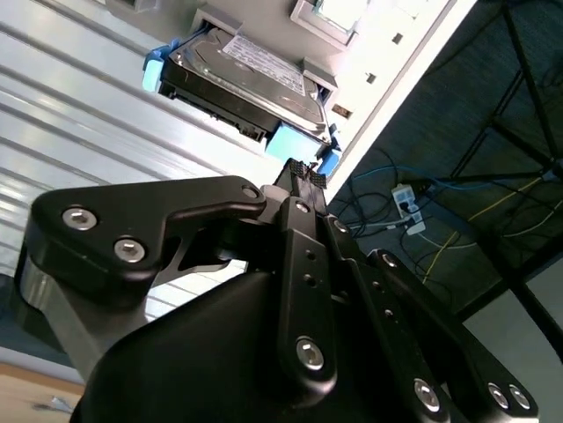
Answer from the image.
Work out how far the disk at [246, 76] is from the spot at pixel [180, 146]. 0.186 m.
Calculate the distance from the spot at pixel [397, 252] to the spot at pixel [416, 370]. 1.511 m.
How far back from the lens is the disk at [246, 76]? 0.206 m.
